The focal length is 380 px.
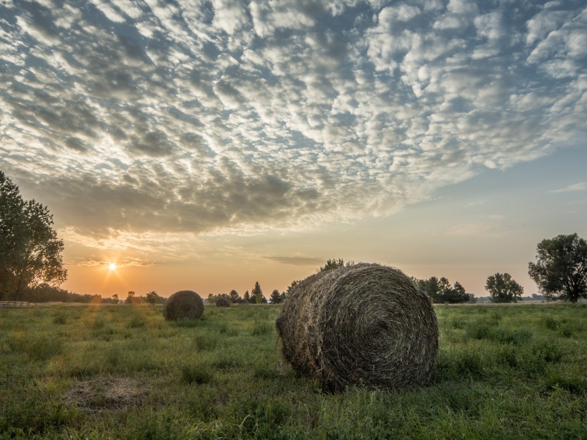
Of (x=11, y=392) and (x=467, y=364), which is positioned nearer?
(x=11, y=392)

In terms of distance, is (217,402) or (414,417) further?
(217,402)

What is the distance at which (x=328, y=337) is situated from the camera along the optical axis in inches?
273

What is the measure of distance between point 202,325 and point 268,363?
1037 cm

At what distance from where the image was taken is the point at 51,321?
63.8 ft

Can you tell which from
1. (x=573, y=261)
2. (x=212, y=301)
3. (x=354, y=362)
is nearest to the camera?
(x=354, y=362)

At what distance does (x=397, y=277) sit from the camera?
25.8ft

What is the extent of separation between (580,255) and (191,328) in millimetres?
61349

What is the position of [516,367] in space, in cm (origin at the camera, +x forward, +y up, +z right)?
(728, -288, 435)

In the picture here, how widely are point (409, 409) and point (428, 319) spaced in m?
3.01

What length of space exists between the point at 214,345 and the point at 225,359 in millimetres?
2505

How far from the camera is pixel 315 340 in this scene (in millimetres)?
6951

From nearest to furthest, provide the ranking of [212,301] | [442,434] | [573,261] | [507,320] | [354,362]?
[442,434], [354,362], [507,320], [573,261], [212,301]

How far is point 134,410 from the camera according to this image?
5266 millimetres

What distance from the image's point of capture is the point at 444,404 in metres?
5.16

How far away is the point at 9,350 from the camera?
9.98 meters

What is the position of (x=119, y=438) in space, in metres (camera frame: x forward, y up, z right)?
(4.28, -2.44, -1.93)

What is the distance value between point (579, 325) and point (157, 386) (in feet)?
47.9

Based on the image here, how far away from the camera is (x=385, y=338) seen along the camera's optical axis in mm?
7319

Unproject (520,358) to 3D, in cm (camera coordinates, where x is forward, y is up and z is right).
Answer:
(761, -282, 462)

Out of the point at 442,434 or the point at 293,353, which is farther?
the point at 293,353

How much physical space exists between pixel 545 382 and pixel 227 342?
833 cm

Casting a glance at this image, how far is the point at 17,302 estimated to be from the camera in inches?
2063
